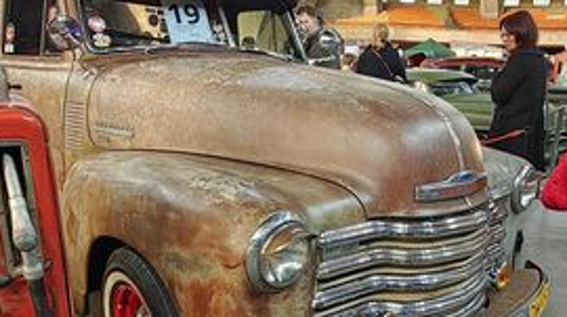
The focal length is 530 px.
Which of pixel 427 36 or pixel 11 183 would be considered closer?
pixel 11 183

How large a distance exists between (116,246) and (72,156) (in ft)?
2.55

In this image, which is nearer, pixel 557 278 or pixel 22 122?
pixel 22 122

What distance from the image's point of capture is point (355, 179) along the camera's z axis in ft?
5.83

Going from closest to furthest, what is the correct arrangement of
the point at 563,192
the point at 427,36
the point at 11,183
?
the point at 11,183 < the point at 563,192 < the point at 427,36

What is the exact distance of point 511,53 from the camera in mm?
3926

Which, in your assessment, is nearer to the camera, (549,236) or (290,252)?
(290,252)

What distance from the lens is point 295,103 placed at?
200 cm

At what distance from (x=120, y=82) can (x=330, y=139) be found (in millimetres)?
1070

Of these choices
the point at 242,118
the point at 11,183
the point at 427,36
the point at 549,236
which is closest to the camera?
the point at 11,183

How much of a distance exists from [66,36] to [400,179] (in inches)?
67.7

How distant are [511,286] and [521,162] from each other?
67cm

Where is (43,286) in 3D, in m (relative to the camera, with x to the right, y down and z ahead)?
(-0.58, 0.32, 1.29)

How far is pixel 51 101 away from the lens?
2.81 m

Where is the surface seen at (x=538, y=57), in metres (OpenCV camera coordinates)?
(1.87, -0.71, 3.82)

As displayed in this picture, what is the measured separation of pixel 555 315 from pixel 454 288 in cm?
173

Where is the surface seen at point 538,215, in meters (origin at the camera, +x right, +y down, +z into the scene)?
(2.80, 0.64, 5.53)

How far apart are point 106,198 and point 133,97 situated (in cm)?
57

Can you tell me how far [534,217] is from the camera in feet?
17.8

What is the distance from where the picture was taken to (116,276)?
2.07 m

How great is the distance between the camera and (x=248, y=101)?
2066mm

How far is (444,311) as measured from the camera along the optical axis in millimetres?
1818

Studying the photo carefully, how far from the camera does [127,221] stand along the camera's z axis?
1.83 metres
